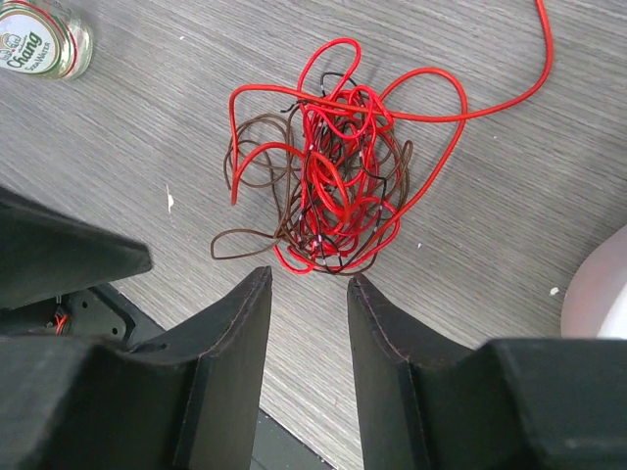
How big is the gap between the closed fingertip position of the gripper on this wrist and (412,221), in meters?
0.118

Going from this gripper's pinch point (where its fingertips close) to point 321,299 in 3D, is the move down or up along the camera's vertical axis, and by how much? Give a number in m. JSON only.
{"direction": "down", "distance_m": 0.027}

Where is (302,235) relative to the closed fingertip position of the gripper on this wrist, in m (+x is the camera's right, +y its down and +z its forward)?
(-0.006, -0.017, 0.103)

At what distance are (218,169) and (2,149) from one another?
25.4 centimetres

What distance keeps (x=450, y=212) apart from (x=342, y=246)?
0.071m

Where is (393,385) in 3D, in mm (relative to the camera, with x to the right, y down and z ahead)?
(13, 25, 64)

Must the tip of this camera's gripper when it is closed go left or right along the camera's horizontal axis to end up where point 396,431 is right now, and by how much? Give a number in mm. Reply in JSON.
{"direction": "right", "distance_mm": 17}

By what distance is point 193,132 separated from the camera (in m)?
0.297

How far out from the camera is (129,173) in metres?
0.322

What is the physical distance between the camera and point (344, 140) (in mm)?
243

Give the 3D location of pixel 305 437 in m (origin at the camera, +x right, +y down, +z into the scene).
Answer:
(-0.007, 0.151, 0.284)

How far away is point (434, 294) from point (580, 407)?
22.0 centimetres

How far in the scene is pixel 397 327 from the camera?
3.58 inches

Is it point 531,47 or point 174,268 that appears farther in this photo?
point 174,268

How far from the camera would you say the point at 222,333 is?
8.5 cm

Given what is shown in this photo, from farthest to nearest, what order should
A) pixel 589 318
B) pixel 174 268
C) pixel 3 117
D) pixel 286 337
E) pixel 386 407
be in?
pixel 3 117, pixel 174 268, pixel 286 337, pixel 589 318, pixel 386 407

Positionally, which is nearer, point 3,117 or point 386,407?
point 386,407

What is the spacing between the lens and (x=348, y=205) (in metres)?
0.228

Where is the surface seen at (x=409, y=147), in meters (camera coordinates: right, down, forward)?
(0.058, -0.053, 0.234)

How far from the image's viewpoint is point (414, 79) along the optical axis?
237 millimetres

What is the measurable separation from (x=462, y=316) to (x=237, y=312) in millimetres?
181

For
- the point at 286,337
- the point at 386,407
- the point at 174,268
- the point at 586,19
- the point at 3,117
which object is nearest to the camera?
the point at 386,407

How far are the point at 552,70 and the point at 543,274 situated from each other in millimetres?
116

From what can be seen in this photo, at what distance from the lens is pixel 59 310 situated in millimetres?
344

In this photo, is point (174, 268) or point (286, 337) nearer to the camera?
point (286, 337)

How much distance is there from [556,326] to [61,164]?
41.3 cm

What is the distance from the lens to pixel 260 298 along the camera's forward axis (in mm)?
117
